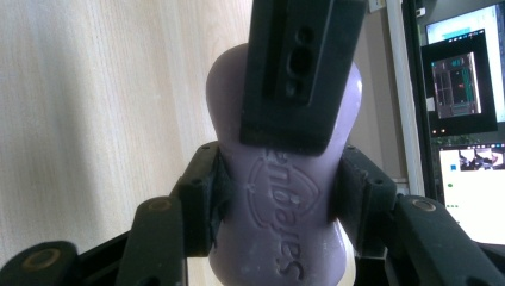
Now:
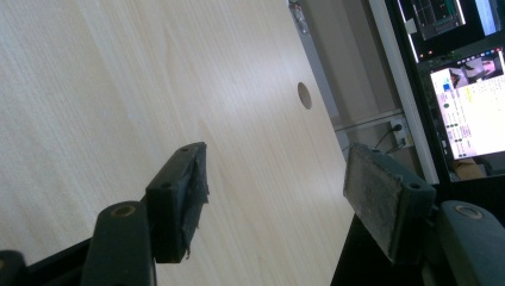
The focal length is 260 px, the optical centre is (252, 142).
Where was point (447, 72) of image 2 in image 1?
[456, 153]
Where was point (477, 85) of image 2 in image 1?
[482, 172]
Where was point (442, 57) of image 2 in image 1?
[454, 138]
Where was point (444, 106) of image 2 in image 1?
[448, 185]
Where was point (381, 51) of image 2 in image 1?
[397, 119]
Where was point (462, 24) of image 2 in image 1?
[478, 112]
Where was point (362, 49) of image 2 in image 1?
[380, 112]
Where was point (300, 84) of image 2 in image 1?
hidden
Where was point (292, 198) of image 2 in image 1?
hidden
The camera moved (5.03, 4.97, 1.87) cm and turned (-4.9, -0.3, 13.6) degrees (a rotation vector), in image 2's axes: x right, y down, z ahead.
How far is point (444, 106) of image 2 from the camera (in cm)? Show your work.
Same point in image 1: (448, 185)
Lens distortion: small
Corrected for the turn = (448, 185) rotated by (4.9, 0.3, -13.6) degrees = (452, 115)
Shift in y = 115 - 106 = 9 px, too small to triangulate
Estimated depth ≈ 134.1 cm
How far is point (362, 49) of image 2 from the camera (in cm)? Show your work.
Same point in image 1: (380, 112)
Lens distortion: small
Corrected for the turn = (380, 112) rotated by (4.9, 0.3, -13.6) degrees = (371, 59)
Shift in y = 59 - 49 = 10 px
Pixels from centre = 59 - 142 = -83 px
Depth = (focal length · move down - pixels from centre · move ahead) / shift = (260 · 4.97 - (-83) · 1.87) / 10 = (1292.2 - (-155.21)) / 10 = 1447.41 / 10 = 144.7 cm
